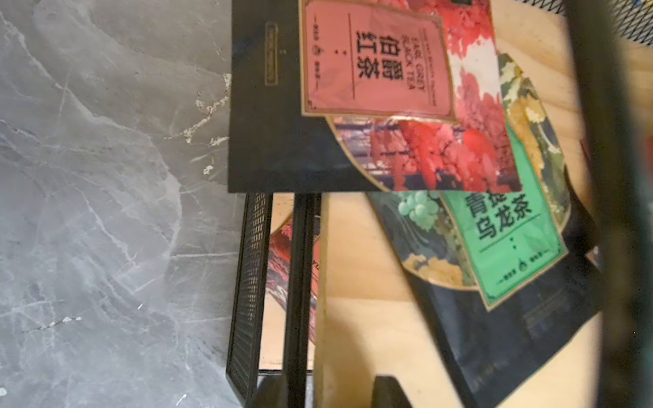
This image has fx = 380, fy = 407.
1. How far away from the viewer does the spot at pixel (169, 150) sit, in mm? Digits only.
259
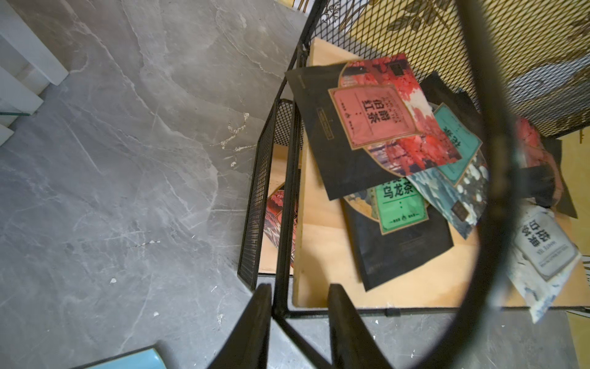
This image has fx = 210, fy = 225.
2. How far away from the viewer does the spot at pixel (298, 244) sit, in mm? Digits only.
98
